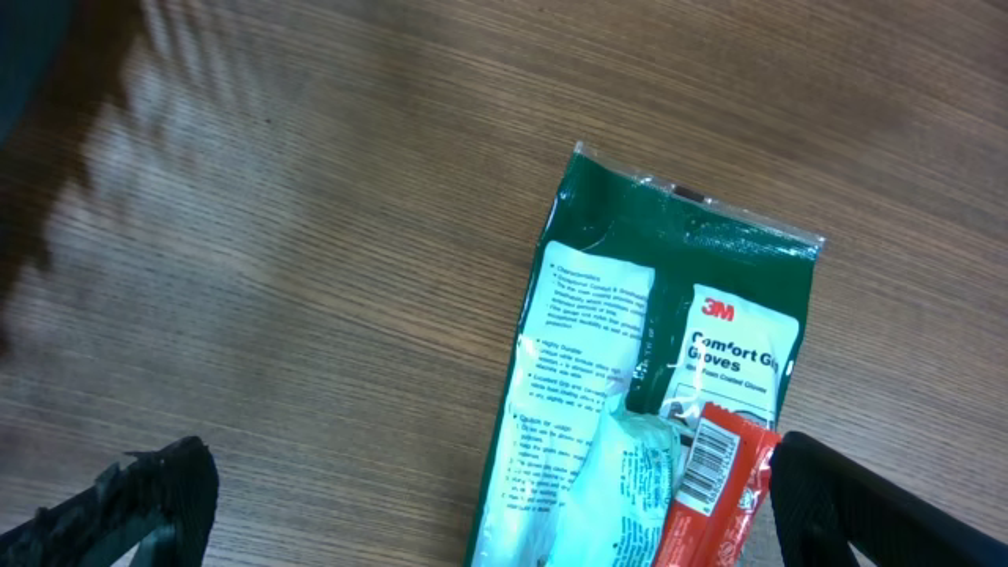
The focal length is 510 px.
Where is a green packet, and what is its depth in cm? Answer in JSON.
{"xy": [667, 307], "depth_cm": 23.1}
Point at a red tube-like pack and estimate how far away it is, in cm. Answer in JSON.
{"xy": [722, 493], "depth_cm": 18.8}
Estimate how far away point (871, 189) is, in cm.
27.2
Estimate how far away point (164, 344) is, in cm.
21.1
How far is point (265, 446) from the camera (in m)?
0.213
